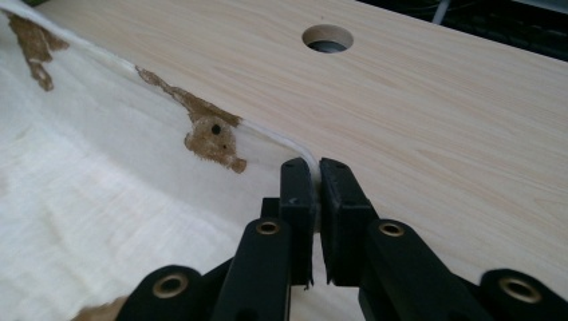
Is the surface at 453,139 further away from the camera than the surface at 235,240? Reply YES or NO.

YES

Is the surface at 28,240 out past 4 inches from the camera? Reply YES or NO.

YES

Okay, the surface at 202,59 versus the surface at 198,151: which one's closer to the camera?

Closer: the surface at 198,151

From the camera's point of view, is the surface at 379,234 or the surface at 490,214 farther away?

Looks like the surface at 490,214.

